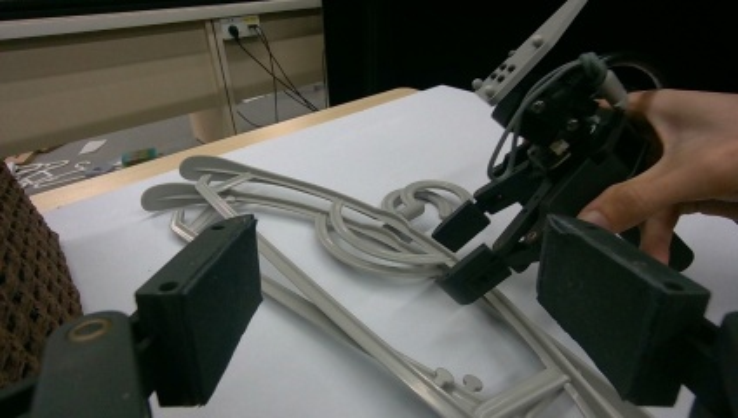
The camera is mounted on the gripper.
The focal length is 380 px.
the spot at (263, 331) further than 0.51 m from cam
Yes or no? No
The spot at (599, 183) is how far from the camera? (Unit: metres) 0.195 m
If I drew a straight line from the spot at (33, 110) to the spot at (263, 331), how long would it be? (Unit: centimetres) 139.0 cm
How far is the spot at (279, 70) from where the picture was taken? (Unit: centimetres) 162.3 cm
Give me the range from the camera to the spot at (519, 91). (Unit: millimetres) 226 mm
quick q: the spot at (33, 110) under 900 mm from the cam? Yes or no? No
